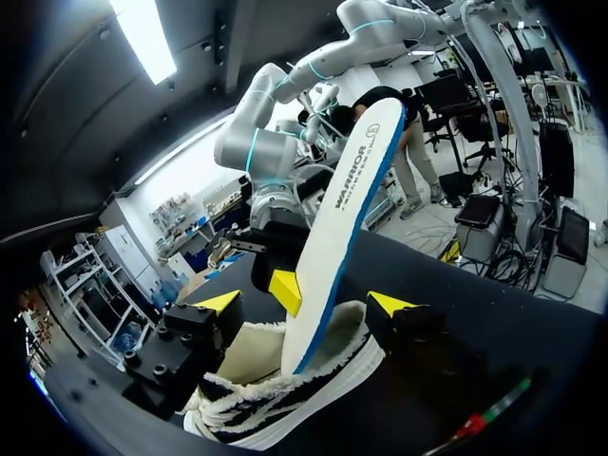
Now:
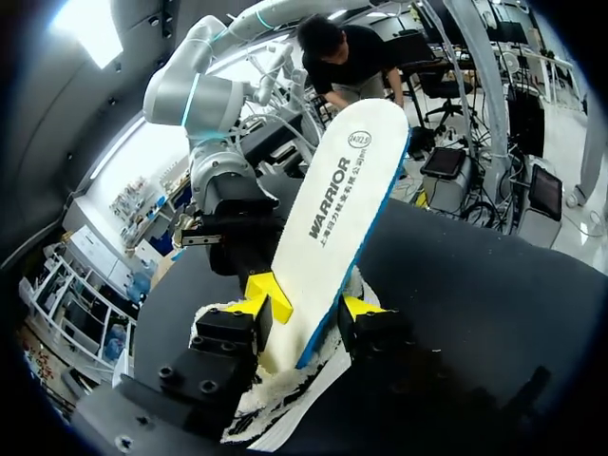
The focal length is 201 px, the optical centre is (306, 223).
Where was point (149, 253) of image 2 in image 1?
[182, 266]
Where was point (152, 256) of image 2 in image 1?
[184, 269]
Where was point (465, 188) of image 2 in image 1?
[497, 237]
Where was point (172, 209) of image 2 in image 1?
[212, 231]
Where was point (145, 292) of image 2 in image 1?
[171, 301]
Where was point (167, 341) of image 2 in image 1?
hidden
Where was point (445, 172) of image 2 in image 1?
[478, 220]
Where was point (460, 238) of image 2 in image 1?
[465, 290]
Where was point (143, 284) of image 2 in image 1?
[170, 294]
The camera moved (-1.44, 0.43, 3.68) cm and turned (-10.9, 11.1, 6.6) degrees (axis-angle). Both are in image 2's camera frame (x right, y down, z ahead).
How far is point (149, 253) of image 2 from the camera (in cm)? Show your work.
Match in image 1: (182, 266)
Lens distortion: too large to triangulate
Depth by eye ~ 278.0 cm
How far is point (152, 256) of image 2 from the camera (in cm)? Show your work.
Match in image 1: (184, 269)
Lens distortion: too large to triangulate
Depth by eye ~ 279.8 cm
